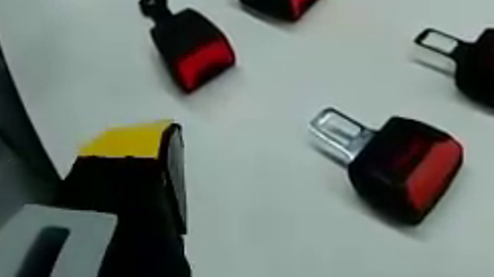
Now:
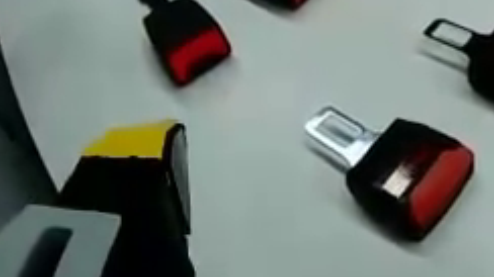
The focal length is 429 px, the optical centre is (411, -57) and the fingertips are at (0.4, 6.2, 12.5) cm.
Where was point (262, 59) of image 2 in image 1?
[264, 68]
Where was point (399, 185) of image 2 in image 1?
[395, 175]
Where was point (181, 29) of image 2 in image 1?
[187, 40]
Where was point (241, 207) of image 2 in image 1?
[249, 200]
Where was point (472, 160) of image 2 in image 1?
[461, 153]
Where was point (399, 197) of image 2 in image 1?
[396, 185]
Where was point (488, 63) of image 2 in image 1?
[473, 68]
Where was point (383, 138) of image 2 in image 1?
[380, 134]
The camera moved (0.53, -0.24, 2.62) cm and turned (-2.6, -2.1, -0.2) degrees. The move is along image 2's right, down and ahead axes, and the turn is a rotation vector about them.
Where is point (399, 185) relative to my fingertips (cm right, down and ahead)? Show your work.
In image 1: (395, 175)
Lens distortion: noticeable, but triangulation still works here
With the camera's turn undone = (395, 175) rotated by (2.6, 2.1, 0.2) degrees = (410, 150)
Shift in y = 150 - 185 = -35 px
Pixels from centre = 150 - (-57) = 207 px
Depth = (focal length * move down - pixels from centre * move ahead) / shift = (429 * (-0.24) - 207 * 2.62) / (-35) = (-102.96 - 542.34) / (-35) = -645.3 / (-35) = 18.4 cm
Right of the camera ≈ -0.6 cm
Down from the camera ≈ 11.7 cm
Offset = (right, down, depth) - fingertips = (-0.6, 11.7, 18.4) - (0.4, 6.2, 12.5) = (-1.0, 5.5, 5.9) cm
Is that point where the fingertips would close? no
